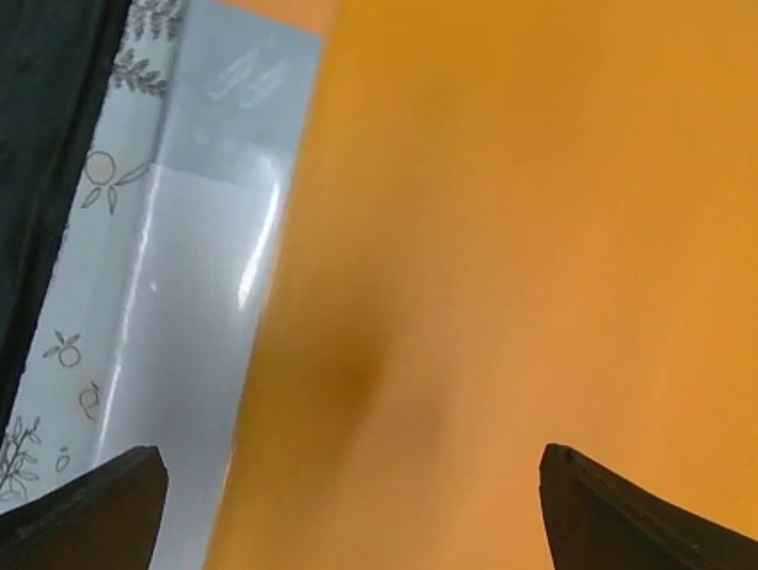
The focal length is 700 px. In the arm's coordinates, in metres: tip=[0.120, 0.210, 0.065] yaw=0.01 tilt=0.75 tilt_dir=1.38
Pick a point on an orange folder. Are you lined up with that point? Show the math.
Orange folder: pixel (611, 187)
Going straight down, the gripper lands at: (320, 417)
Error right in the image ≈ 0.085 m
Error up in the image ≈ 0.065 m
Image right, in the arm's axes = (cos(yaw), sin(yaw)) = (cos(0.01), sin(0.01)) = (1.000, 0.010)
Image up, in the arm's axes = (-sin(yaw), cos(yaw)) = (-0.010, 1.000)
Move = error right × image right + error up × image up = 0.085 × (1.000, 0.010) + 0.065 × (-0.010, 1.000) = (0.084, 0.066) m
Target = tip + move = (0.120, 0.210) + (0.084, 0.066) = (0.204, 0.276) m
Length of the move = √(0.084² + 0.066²) = 0.107 m
Lined up (within 0.02 m)? 0.107 ≥ 0.02, so no
